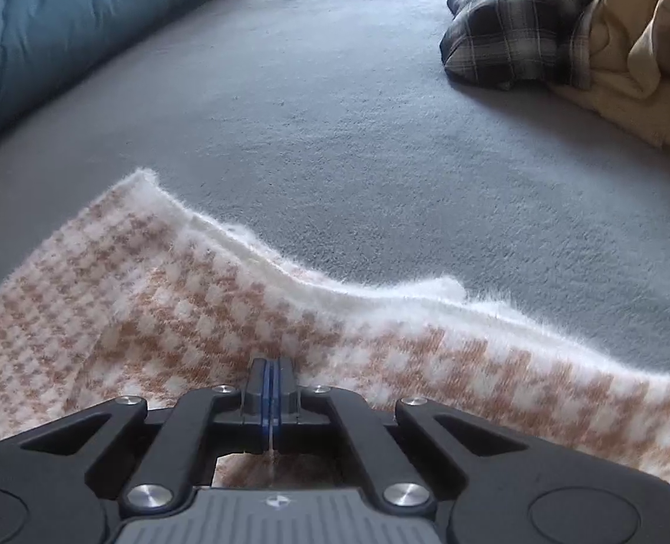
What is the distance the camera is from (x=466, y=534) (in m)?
0.048

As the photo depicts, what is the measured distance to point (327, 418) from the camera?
0.314ft

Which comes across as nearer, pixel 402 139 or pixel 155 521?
pixel 155 521

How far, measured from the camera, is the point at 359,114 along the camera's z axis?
1.086 feet

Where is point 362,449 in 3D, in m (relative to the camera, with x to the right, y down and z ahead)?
(0.005, 0.029, 0.070)

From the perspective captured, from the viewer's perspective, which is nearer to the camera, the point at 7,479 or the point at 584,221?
the point at 7,479

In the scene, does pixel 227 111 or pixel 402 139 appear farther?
pixel 227 111

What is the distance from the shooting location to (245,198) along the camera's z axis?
27.8cm

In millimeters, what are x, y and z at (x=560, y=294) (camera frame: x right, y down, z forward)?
(109, 11, 197)

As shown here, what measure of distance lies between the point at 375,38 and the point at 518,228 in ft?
1.061

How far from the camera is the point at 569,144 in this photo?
0.275 meters

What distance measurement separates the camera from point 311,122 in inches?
13.08

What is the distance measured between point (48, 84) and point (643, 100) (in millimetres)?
691

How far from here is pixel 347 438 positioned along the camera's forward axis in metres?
0.074

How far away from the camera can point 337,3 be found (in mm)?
573

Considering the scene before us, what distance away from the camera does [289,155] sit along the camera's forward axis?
0.304 m

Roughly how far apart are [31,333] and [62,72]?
527 mm

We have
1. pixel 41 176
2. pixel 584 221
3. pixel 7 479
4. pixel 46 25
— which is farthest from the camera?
pixel 46 25

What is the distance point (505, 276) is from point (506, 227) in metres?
0.035

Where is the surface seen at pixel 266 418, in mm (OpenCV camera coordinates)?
(-15, 32, 94)

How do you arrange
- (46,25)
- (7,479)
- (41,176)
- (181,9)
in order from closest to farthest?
(7,479) < (41,176) < (46,25) < (181,9)

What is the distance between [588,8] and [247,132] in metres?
0.316

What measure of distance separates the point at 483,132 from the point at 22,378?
0.310 metres
